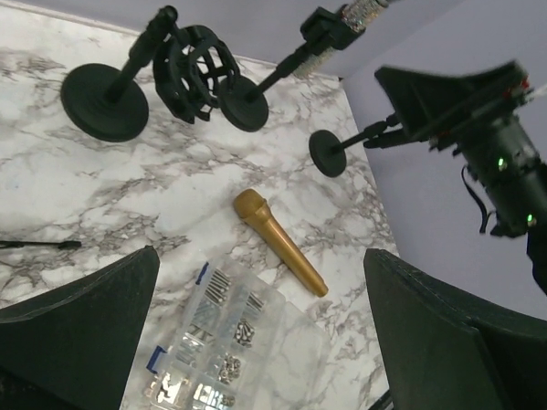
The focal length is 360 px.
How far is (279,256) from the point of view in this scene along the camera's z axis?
602mm

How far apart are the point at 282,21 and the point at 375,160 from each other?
0.438m

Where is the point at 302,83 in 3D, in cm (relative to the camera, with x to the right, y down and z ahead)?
(6.7, -27.7, 82.2)

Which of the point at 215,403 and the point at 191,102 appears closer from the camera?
the point at 191,102

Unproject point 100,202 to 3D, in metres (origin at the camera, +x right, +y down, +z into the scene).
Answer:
(-0.214, -0.003, 0.445)

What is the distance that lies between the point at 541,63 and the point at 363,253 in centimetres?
50.7

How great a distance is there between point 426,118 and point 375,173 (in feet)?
2.057

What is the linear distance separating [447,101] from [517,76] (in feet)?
0.175

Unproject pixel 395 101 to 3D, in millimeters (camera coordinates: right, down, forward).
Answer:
(119, -100, 347)

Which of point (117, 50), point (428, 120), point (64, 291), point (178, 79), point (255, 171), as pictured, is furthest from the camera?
point (255, 171)

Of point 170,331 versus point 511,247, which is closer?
point 170,331

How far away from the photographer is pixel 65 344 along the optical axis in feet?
0.276

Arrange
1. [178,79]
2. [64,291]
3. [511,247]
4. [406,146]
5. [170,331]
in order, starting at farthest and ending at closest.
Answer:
[406,146] → [511,247] → [170,331] → [178,79] → [64,291]

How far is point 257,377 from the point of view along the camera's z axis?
20.19 inches

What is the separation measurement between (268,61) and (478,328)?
771 millimetres

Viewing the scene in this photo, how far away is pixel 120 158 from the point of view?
47.9 centimetres

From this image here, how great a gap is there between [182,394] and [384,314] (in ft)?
1.305

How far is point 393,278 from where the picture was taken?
11.3 cm

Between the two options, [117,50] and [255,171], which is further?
[255,171]

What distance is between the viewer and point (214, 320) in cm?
48.7

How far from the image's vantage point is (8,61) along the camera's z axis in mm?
424

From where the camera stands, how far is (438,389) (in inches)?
3.25

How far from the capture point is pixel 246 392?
492 mm
